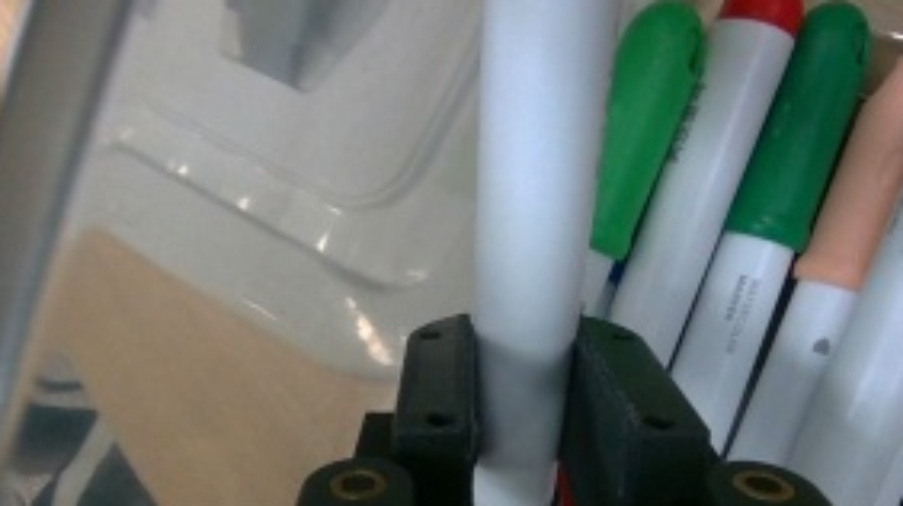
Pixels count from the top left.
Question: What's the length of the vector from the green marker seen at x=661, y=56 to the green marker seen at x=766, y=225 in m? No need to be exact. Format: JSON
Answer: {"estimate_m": 0.04}

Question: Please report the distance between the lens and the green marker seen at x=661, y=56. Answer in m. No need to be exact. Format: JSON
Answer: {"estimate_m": 0.12}

